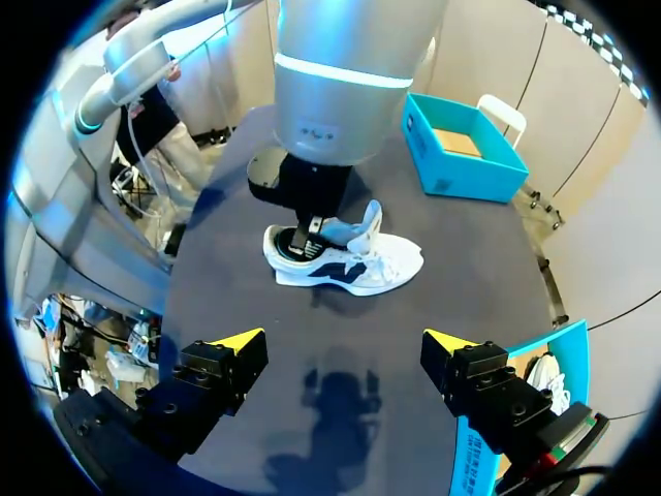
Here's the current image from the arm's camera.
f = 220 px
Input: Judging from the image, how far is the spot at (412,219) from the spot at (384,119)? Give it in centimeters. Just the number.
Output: 38.4
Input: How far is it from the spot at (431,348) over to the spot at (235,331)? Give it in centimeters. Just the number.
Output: 38.9
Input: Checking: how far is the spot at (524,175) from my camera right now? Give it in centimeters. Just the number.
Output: 41.4
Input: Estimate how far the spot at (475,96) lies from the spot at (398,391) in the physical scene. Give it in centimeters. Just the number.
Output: 210.9
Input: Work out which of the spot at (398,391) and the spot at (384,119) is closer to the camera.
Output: spot at (384,119)
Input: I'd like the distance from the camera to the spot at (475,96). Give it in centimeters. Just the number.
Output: 124.4
